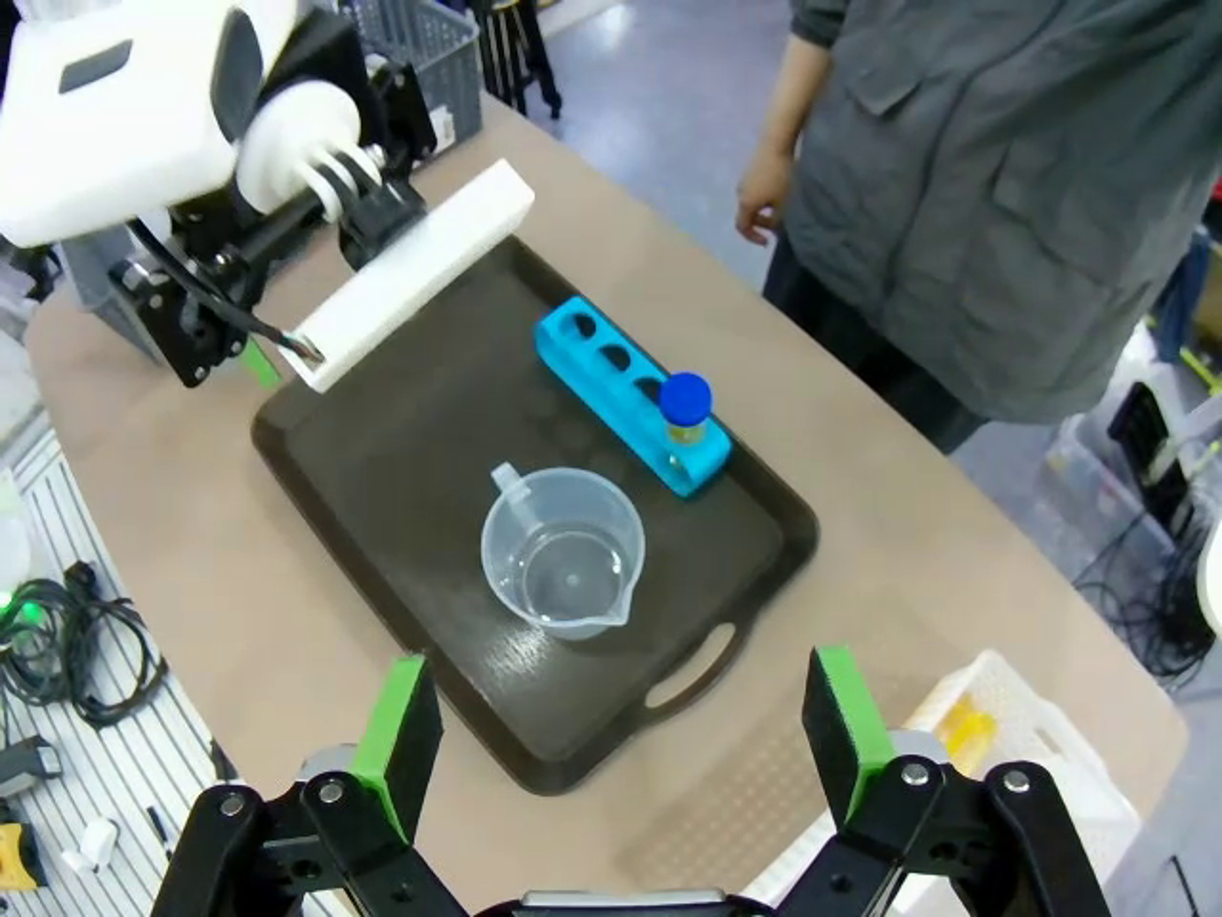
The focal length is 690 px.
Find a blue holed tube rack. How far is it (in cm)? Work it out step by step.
Location: (583, 348)
Edges: (558, 307), (719, 468)
Span in pixels = √((719 - 558)² + (468 - 307)²) = 228 px
Actual span ≈ 17.3 cm
Depth = focal length × actual span / span in pixels = 690 × 17.3 / 228 = 52.4 cm
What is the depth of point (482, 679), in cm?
48.2
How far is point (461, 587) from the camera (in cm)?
50.5
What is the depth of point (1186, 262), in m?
1.373
